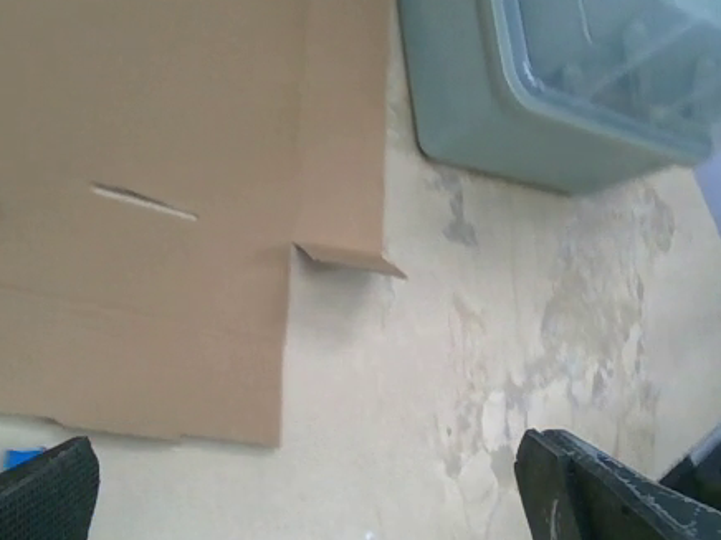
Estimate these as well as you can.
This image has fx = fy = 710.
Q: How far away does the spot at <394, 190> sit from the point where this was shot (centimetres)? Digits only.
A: 50.2
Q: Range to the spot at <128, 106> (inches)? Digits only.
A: 16.0
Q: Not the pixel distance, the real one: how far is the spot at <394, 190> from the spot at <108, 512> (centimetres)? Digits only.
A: 28.2
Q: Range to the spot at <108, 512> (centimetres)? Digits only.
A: 33.3
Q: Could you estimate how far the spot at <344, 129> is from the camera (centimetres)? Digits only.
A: 48.6
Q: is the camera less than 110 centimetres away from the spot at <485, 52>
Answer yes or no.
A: yes
